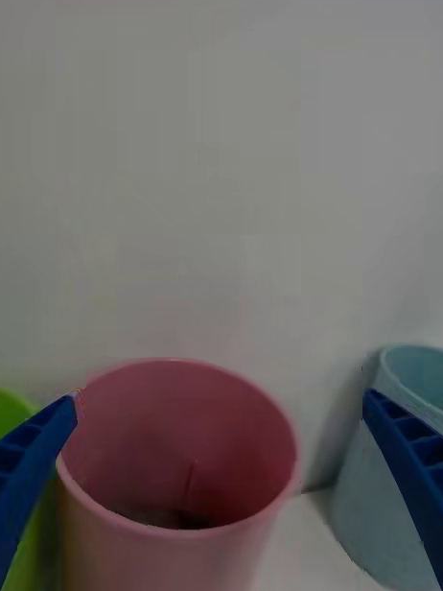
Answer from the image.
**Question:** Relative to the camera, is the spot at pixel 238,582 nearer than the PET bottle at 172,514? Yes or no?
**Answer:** yes

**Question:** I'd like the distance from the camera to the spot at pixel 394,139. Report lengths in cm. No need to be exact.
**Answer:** About 33 centimetres from the camera.

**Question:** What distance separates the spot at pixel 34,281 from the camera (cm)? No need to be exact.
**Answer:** Maybe 28 centimetres.

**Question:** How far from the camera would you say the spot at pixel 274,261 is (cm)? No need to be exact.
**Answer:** It's about 33 centimetres away.

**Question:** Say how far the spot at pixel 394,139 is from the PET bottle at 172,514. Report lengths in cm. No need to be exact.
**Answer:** approx 42 centimetres

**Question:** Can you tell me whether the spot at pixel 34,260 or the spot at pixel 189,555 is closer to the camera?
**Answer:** Closer: the spot at pixel 189,555

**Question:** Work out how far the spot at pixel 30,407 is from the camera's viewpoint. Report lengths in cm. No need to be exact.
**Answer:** About 28 centimetres.

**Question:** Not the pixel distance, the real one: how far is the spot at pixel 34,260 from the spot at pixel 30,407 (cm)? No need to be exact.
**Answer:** Around 11 centimetres, point to point.

